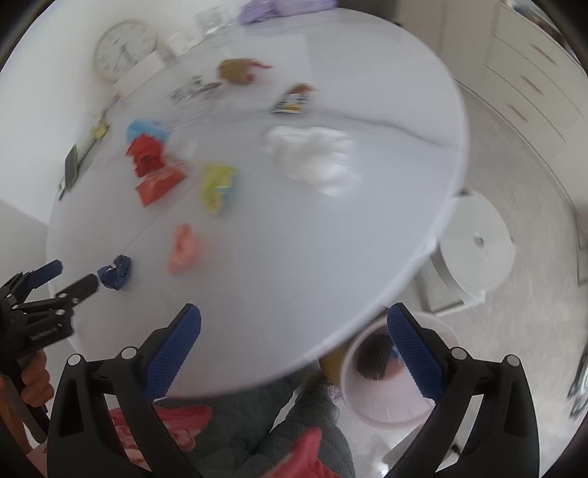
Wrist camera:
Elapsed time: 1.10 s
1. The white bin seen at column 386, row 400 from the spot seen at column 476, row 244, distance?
The actual distance between the white bin seen at column 386, row 400 and the spot seen at column 476, row 244 is close to 44.3 cm.
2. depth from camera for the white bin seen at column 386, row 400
From the lens, the white bin seen at column 386, row 400 is about 39.6 cm away.
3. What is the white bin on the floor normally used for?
Holding rubbish or other items
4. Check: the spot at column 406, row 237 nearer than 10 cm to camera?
no
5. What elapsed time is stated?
The stated elapsed time is 1.10 s.
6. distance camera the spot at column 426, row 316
The spot at column 426, row 316 sits 34.9 cm from the camera.
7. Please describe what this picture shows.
The picture shows a wide view of a white table with various small, colourful objects scattered on it, a bin on the floor beside it, and parts of black grippers at the edges.
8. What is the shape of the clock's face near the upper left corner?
Round
